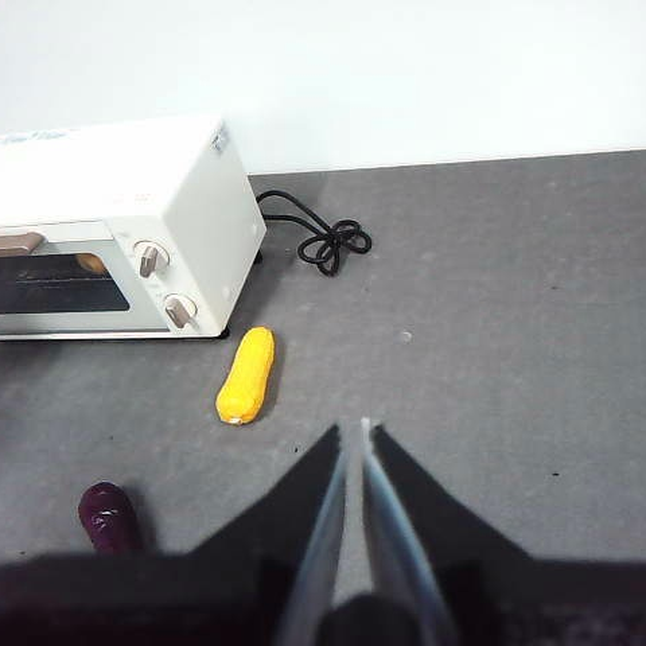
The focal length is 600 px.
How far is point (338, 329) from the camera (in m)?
0.72
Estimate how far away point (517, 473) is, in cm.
54.9
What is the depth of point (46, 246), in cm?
64.1
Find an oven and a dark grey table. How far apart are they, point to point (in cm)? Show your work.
Oven: at (96, 189), depth ≈ 63.5 cm
Dark grey table: at (565, 298), depth ≈ 68.7 cm
Offset across the image ≈ 51.9 cm
Depth offset = 68.7 - 63.5 = 5.2 cm
Straight-line distance = sqrt(offset across the image^2 + depth offset^2) = sqrt(51.9^2 + 5.2^2) = 52.2 cm
